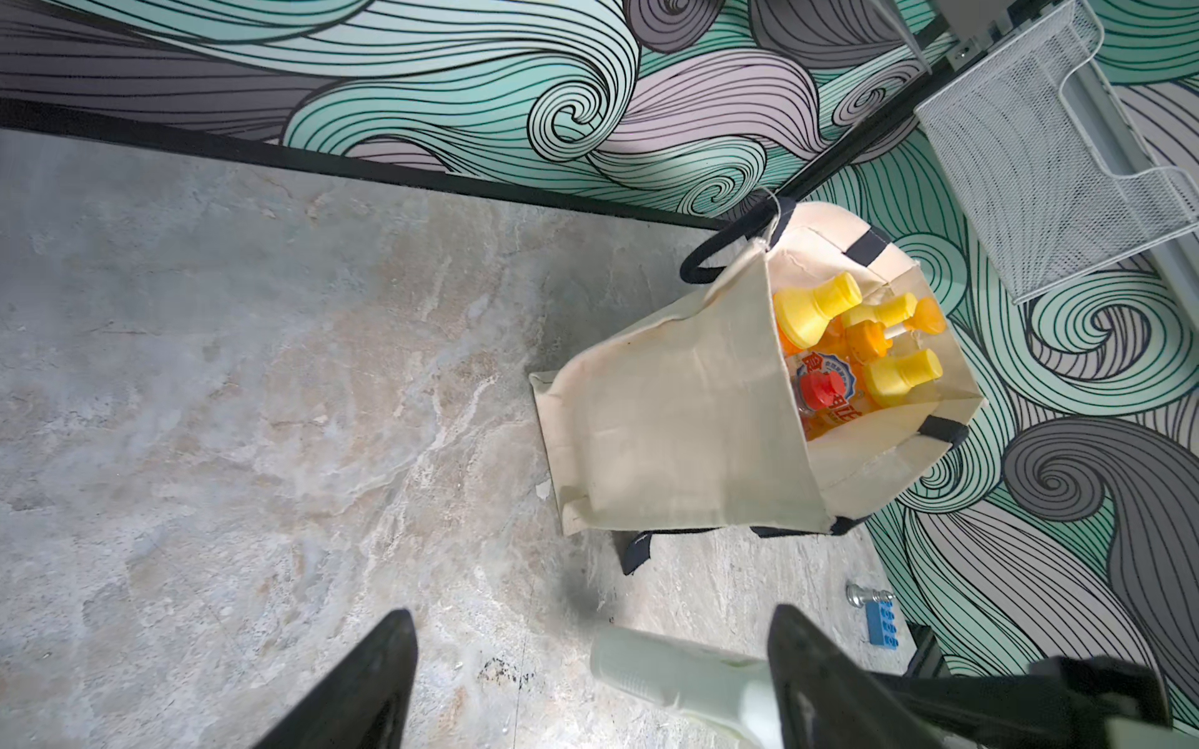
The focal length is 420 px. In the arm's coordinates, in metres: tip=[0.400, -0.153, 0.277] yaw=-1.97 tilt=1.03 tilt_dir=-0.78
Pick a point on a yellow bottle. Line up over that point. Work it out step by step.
Yellow bottle: at (805, 308)
Where the gripper would land: (393, 608)
Gap right in the picture ~ 0.257 m
Gap up in the picture ~ 0.216 m
Picture right, in the arm's axes = (cos(yaw), sin(yaw)) = (cos(-1.97), sin(-1.97)) = (-0.389, -0.921)
Picture up, in the arm's axes = (-sin(yaw), cos(yaw)) = (0.921, -0.389)
Move = gap right * picture right + gap up * picture up = 0.257 * (-0.389, -0.921) + 0.216 * (0.921, -0.389) = (0.099, -0.321) m
Target = tip + move = (0.400, -0.153) + (0.099, -0.321) = (0.499, -0.474) m
Distance to move = sqrt(0.099**2 + (-0.321)**2) = 0.336 m
Lined up to begin with (within 0.02 m)? 0.336 >= 0.02, so no
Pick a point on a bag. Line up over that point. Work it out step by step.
Bag: at (672, 432)
Where the gripper would land: (393, 608)
Gap right in the picture ~ 0.130 m
Gap up in the picture ~ 0.098 m
Picture right, in the arm's axes = (cos(yaw), sin(yaw)) = (cos(-1.97), sin(-1.97)) = (-0.389, -0.921)
Picture up, in the arm's axes = (-sin(yaw), cos(yaw)) = (0.921, -0.389)
Move = gap right * picture right + gap up * picture up = 0.130 * (-0.389, -0.921) + 0.098 * (0.921, -0.389) = (0.040, -0.158) m
Target = tip + move = (0.400, -0.153) + (0.040, -0.158) = (0.440, -0.311) m
Distance to move = sqrt(0.040**2 + (-0.158)**2) = 0.163 m
Lined up to begin with (within 0.02 m)? 0.163 >= 0.02, so no
